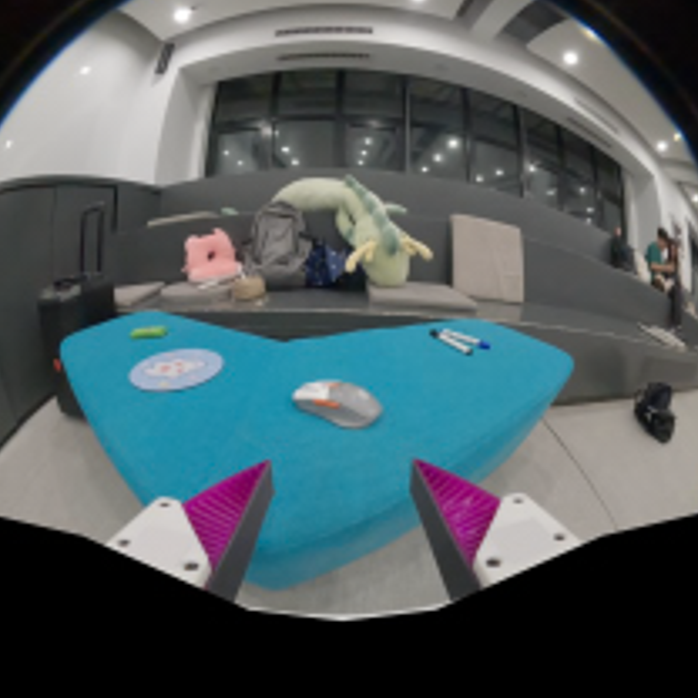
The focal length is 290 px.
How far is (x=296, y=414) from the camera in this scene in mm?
398

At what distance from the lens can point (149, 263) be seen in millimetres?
1438

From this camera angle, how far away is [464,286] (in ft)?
4.805

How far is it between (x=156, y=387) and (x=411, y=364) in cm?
48.7

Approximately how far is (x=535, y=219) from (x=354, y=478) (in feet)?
8.379

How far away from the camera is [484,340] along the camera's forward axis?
0.769 metres

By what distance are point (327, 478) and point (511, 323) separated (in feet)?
3.321

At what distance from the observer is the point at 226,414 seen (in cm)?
38.1

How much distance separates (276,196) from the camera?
5.262 ft

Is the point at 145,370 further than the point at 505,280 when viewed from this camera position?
No

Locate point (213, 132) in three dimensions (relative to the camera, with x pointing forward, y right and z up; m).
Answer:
(2.275, -1.470, 2.392)

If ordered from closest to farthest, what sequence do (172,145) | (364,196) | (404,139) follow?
(364,196)
(172,145)
(404,139)

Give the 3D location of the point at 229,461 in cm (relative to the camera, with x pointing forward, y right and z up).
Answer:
(29.4, -13.3, -12.6)

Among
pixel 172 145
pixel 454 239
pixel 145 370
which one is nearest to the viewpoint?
pixel 145 370

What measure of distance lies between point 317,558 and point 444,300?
41.75 inches

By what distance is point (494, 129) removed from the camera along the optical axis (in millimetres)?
2384

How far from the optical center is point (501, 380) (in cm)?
53.5

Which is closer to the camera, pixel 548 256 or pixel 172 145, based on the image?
pixel 548 256

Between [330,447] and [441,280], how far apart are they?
1.433m

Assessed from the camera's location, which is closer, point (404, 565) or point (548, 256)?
point (404, 565)

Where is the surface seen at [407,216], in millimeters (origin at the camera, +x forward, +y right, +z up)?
(1444, 317, 711)

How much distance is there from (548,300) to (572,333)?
656mm

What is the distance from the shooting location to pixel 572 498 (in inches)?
25.74
